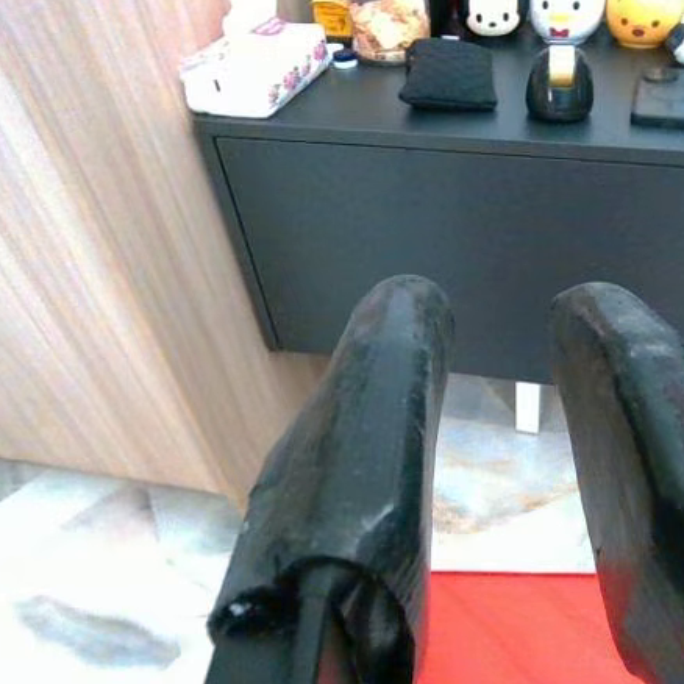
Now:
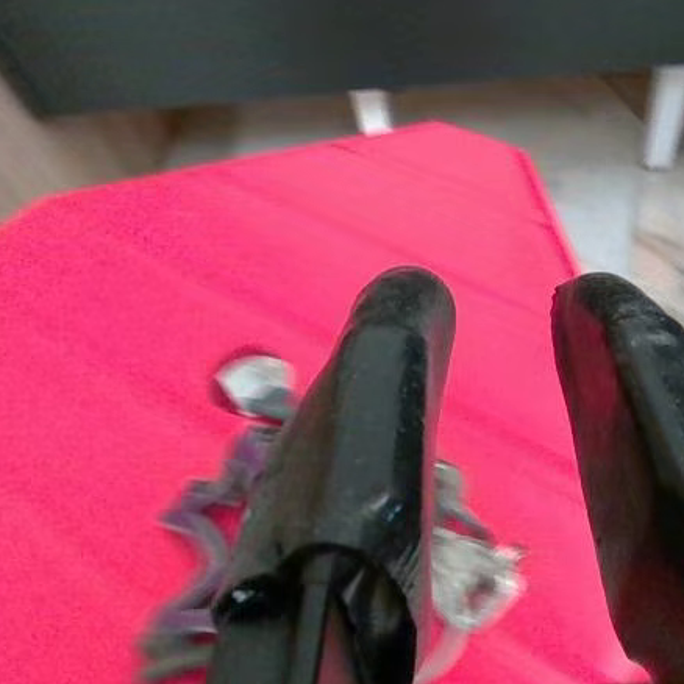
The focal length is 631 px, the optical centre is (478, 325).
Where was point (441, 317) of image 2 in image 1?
on the gripper
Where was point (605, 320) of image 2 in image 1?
on the gripper
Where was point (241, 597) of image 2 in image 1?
on the gripper
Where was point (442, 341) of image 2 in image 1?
on the gripper
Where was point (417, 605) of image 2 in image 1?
on the gripper
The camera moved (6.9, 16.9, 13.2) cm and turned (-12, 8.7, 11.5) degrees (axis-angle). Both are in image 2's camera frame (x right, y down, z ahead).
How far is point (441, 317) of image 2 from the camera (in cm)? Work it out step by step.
Same point in image 1: it moves with the camera, so can't triangulate
Depth ≈ 8.3 cm
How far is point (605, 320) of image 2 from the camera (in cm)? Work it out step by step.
Same point in image 1: it moves with the camera, so can't triangulate
Depth ≈ 7.6 cm
